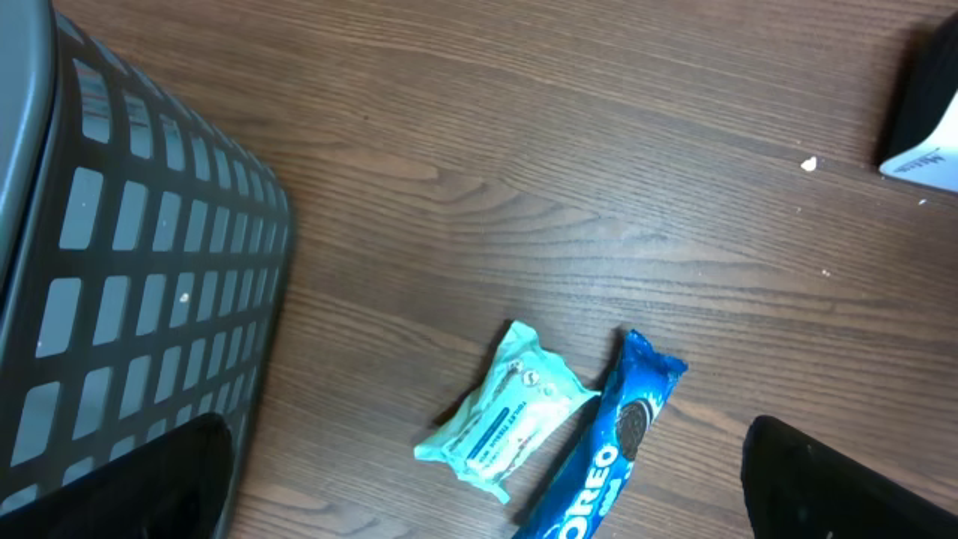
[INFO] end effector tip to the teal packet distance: 27 cm.
